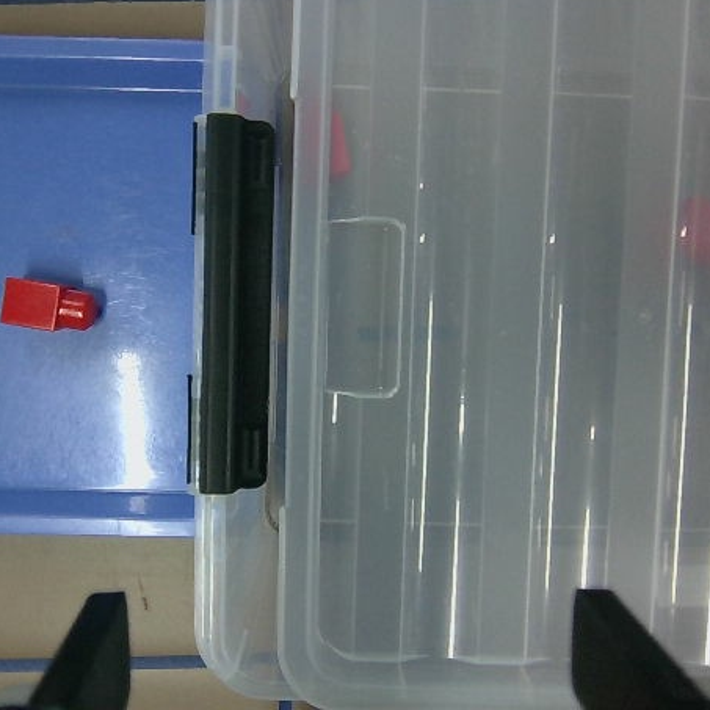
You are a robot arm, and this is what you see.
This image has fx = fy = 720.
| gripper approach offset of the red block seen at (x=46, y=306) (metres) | 0.327 |
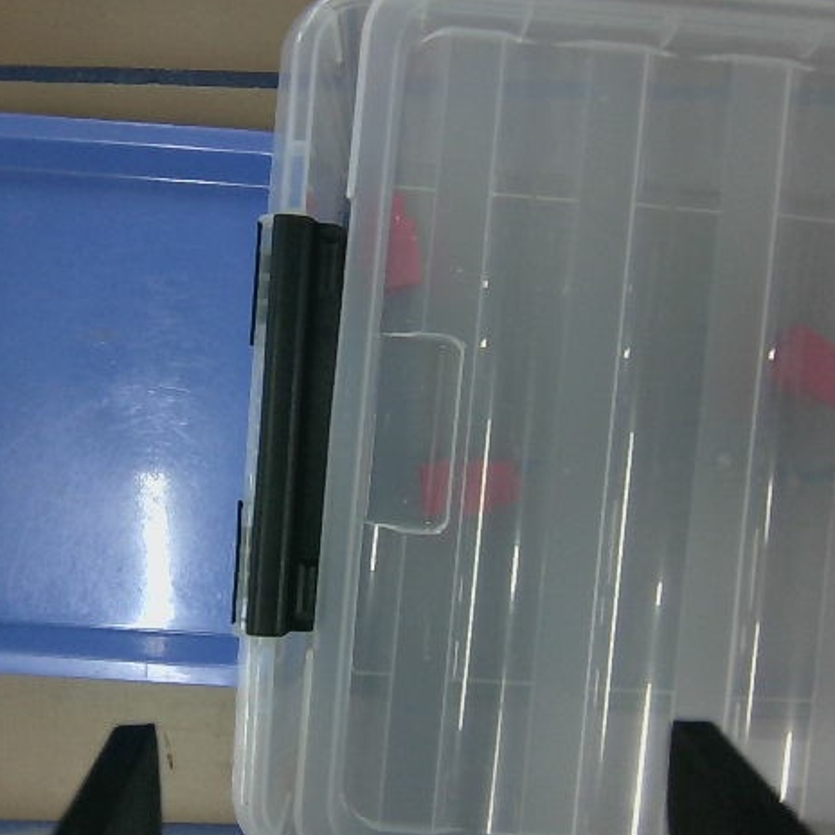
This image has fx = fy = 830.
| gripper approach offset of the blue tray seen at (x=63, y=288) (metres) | 0.373 |
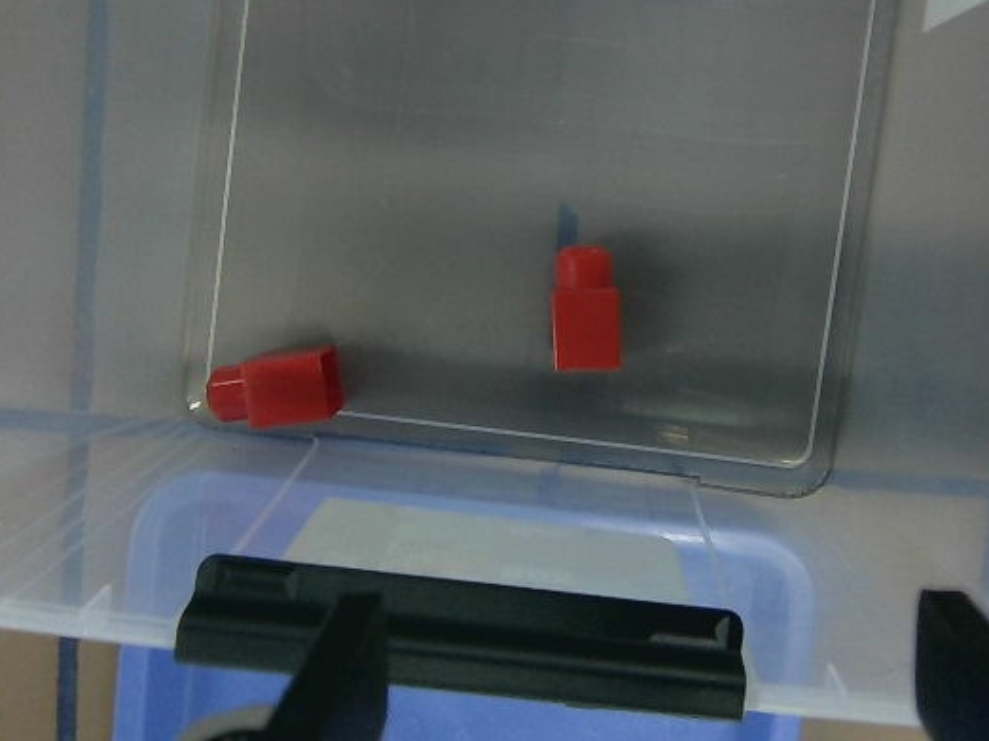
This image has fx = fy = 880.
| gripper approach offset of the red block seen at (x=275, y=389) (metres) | 0.224 |
